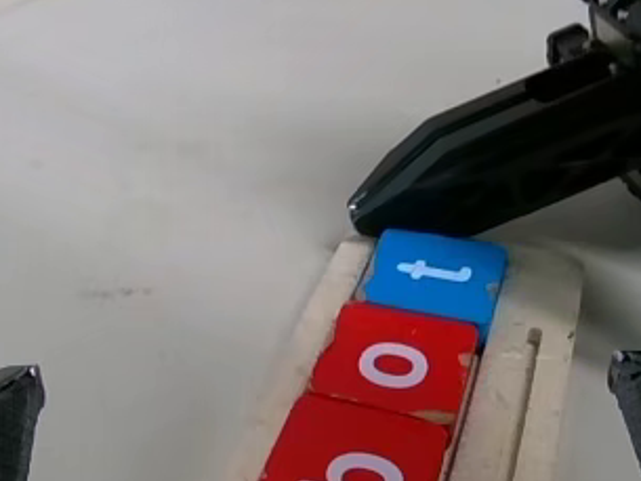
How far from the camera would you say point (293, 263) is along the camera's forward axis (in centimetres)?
19.9

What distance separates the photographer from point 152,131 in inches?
10.03

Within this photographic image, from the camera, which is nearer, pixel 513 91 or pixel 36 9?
pixel 513 91

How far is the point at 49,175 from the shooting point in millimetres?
235

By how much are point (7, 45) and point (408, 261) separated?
0.206 metres

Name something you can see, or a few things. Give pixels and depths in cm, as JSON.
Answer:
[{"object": "wooden tray", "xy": [509, 469], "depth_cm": 14.2}]

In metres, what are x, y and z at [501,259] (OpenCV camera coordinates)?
(0.039, 0.004, 0.188)

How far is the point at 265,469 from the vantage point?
0.138 metres

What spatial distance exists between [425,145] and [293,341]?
5.9 cm

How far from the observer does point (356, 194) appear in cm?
21.1

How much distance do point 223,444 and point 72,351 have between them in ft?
0.141

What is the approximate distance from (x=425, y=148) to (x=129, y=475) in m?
0.103

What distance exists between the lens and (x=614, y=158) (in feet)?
0.615

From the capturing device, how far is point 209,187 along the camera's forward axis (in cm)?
22.8

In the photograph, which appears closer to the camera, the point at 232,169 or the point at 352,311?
the point at 352,311

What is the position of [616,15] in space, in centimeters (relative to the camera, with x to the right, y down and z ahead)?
(6.3, -4.8, 19.1)

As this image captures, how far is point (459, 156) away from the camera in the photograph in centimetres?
19.1
